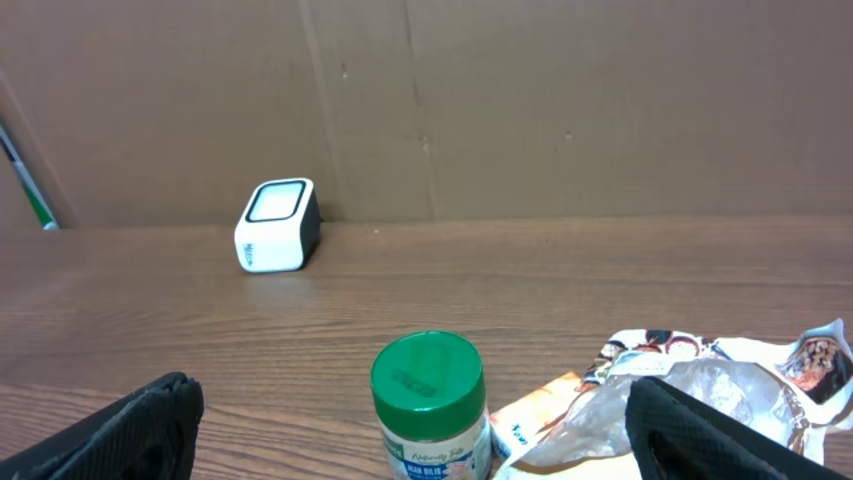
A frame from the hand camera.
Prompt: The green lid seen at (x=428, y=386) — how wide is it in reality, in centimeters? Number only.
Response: 6.1

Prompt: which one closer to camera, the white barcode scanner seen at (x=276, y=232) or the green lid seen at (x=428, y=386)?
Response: green lid

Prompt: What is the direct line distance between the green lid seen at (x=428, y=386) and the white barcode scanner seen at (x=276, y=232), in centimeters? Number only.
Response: 37.4

